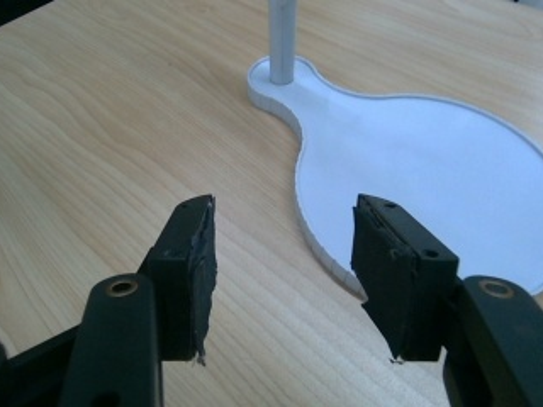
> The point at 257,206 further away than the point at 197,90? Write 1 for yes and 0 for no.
0
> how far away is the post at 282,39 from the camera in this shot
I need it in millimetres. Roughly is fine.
Approximately 274 mm.
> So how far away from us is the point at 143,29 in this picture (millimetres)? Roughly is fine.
383 mm, roughly.
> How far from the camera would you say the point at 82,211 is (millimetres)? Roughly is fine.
Somewhere near 254 mm.
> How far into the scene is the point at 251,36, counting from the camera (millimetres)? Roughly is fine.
Somewhere near 367 mm.
